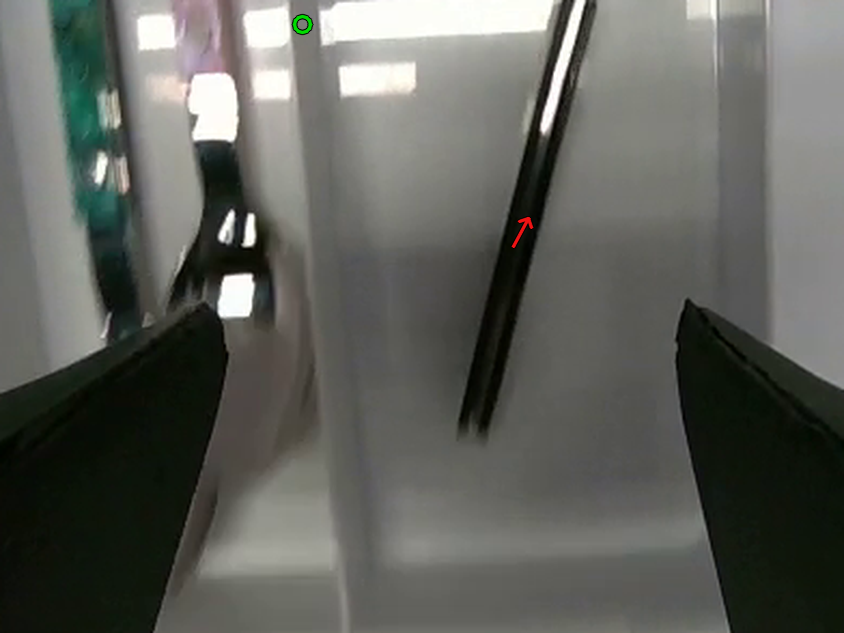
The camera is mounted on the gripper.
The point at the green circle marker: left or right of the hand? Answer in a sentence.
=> Relative to the gripper, the point at the green circle marker is on the left.
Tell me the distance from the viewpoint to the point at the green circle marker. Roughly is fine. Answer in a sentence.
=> The z-distance from the camera to the point at the green circle marker is 207 millimeters.
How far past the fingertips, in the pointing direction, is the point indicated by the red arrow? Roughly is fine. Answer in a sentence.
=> In the gripper's forward direction, the gap from the tips to the point indicated by the red arrow measures 55 millimeters.
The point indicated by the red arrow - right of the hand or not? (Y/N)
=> Y
